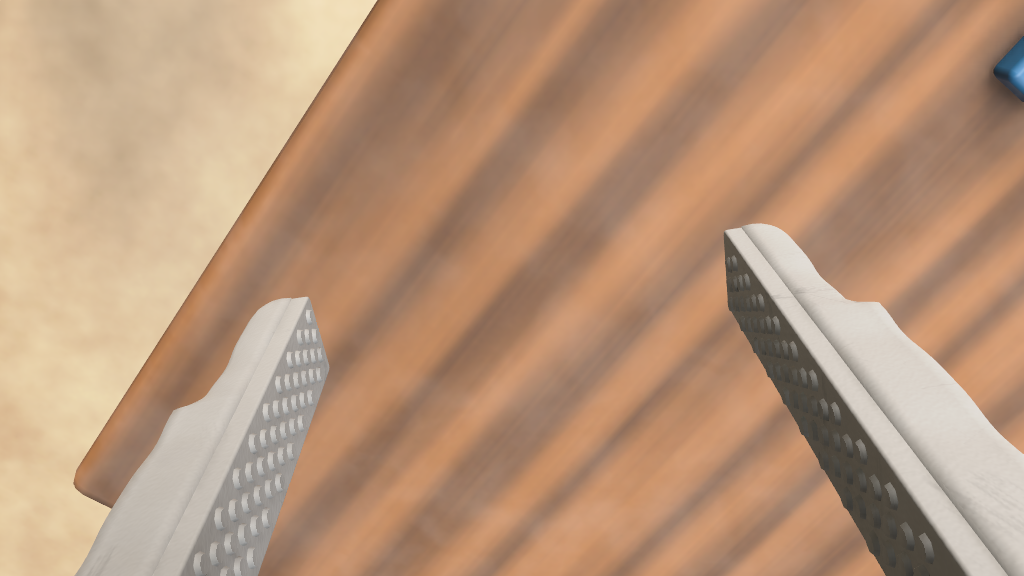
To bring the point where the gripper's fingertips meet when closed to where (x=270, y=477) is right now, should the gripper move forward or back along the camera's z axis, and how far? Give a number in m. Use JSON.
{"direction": "back", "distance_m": 0.038}

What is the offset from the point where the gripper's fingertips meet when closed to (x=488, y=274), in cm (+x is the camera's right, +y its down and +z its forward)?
(-1.3, -0.9, 24.6)

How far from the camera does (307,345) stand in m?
0.160

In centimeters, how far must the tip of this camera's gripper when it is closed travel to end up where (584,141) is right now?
23.3

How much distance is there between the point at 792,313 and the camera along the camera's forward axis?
129 mm

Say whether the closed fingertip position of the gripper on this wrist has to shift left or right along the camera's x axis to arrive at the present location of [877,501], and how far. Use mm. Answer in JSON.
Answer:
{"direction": "right", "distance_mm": 42}

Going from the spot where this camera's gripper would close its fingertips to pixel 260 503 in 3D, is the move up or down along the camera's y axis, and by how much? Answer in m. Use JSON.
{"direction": "down", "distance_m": 0.029}

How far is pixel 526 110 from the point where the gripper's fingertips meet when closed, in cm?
22.9

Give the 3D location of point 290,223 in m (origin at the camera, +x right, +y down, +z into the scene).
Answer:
(-0.105, -0.030, 0.400)

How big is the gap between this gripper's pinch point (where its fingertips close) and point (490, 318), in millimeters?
256

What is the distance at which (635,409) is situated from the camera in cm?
44.8

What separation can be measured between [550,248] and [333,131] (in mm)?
115

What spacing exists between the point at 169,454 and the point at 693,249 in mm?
325

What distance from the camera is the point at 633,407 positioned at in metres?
0.448

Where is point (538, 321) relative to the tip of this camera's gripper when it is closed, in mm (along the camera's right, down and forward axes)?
(12, 14, 257)

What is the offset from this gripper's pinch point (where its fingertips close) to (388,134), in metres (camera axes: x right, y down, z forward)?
(-0.058, -0.072, 0.216)

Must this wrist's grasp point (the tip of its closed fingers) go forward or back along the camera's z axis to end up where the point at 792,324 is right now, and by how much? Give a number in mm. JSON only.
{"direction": "back", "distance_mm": 42}

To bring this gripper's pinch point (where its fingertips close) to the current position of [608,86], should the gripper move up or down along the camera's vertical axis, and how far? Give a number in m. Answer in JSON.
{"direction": "up", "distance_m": 0.093}

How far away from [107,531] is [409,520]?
380mm

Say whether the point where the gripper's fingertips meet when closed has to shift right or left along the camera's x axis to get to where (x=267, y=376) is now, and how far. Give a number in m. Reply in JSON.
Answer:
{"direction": "left", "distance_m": 0.041}
